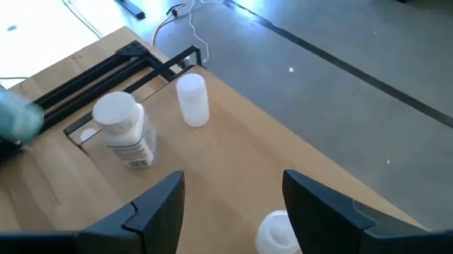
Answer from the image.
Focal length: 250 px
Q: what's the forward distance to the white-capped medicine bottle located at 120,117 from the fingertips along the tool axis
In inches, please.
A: 4.7
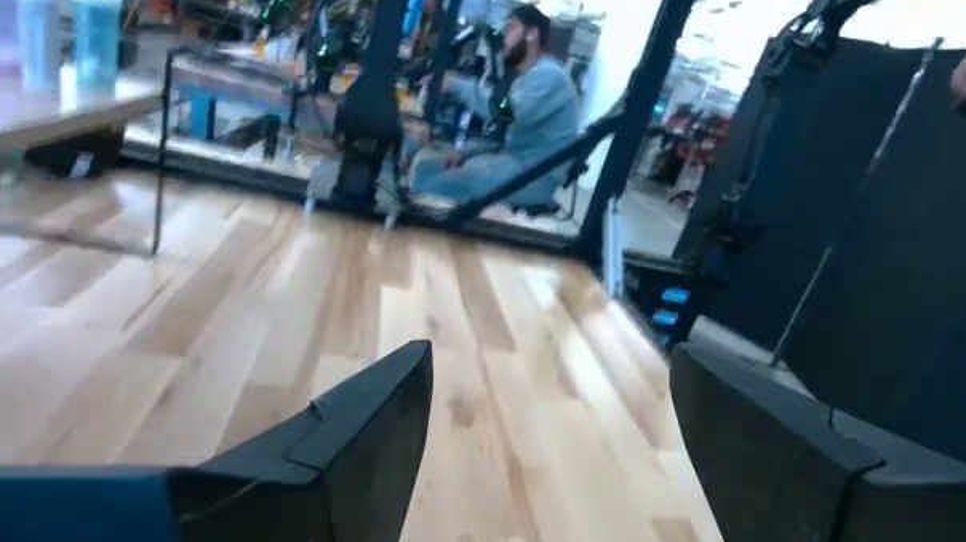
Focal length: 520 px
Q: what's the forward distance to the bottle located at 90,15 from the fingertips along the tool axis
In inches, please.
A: 11.7
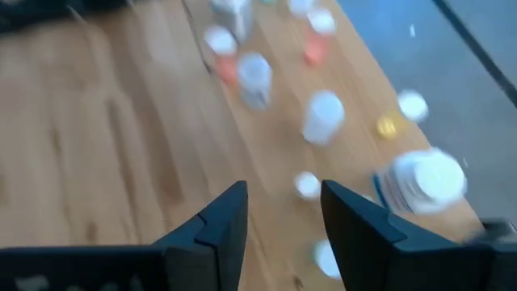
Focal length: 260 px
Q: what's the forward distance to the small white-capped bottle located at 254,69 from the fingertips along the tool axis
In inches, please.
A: 6.7
